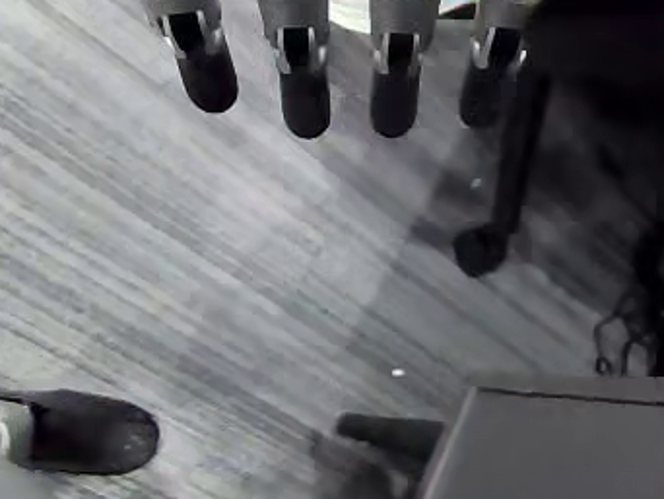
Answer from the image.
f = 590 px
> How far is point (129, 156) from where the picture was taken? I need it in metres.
approximately 0.600 metres
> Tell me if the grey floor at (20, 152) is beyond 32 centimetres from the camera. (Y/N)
Y
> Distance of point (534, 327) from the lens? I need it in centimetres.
approximately 73.3 centimetres
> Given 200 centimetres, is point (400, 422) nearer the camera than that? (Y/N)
Y
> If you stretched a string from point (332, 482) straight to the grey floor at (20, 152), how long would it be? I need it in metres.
approximately 0.437 metres
